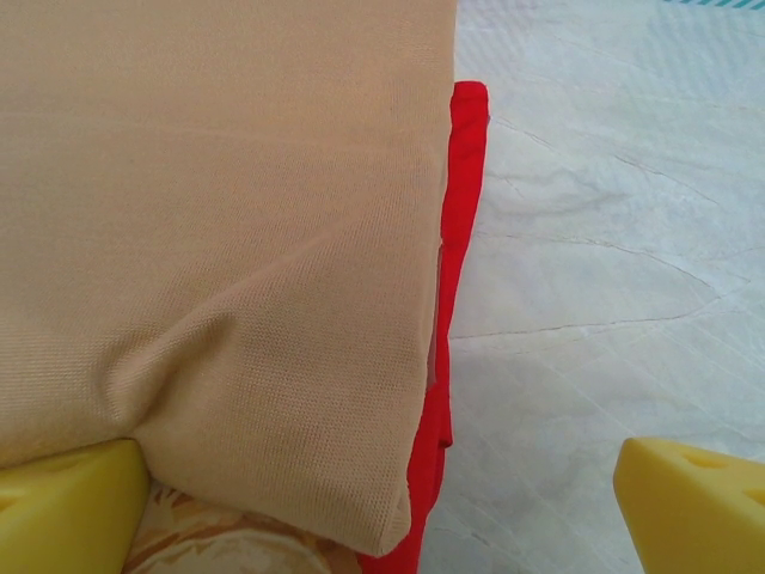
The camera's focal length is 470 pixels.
offset to the red cloth t-shirt at (461, 203), gripper frame	right 0.032 meters / up 0.023 meters / forward 0.107 meters
